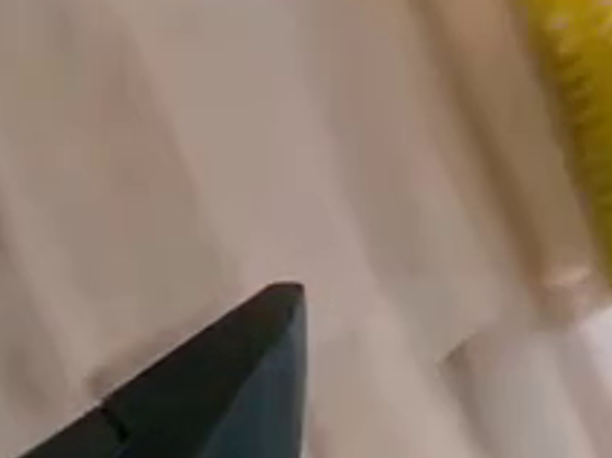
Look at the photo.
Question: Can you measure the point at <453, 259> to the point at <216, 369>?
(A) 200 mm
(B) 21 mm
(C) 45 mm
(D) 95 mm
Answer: A

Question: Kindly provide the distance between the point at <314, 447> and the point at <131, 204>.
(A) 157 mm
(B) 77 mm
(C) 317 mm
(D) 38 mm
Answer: B

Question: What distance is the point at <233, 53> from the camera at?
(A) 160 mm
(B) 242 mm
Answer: B

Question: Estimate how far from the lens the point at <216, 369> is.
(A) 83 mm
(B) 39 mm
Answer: A

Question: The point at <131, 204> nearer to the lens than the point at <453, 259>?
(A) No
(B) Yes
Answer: B

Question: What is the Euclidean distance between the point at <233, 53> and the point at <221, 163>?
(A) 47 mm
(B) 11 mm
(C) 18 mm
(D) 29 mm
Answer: D

